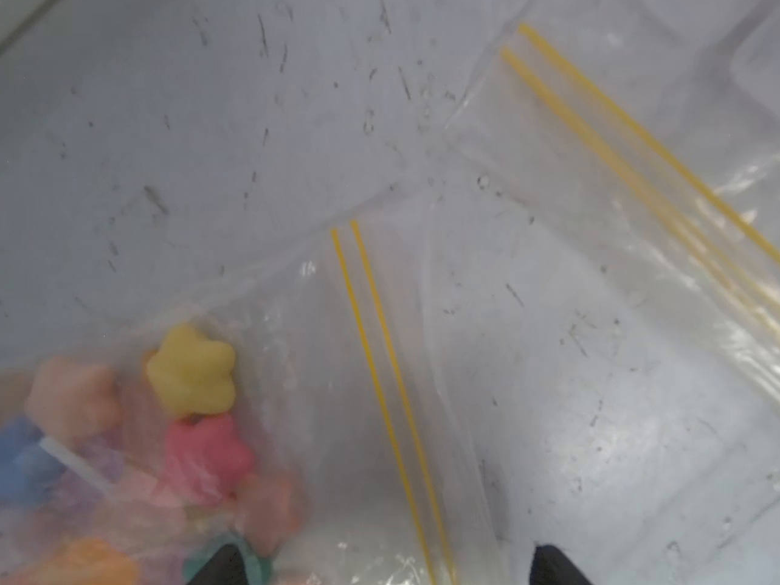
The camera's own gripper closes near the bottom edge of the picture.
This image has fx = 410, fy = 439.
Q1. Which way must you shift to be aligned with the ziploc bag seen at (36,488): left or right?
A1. Left

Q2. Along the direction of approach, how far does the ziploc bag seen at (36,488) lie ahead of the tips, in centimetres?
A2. 2.0 cm

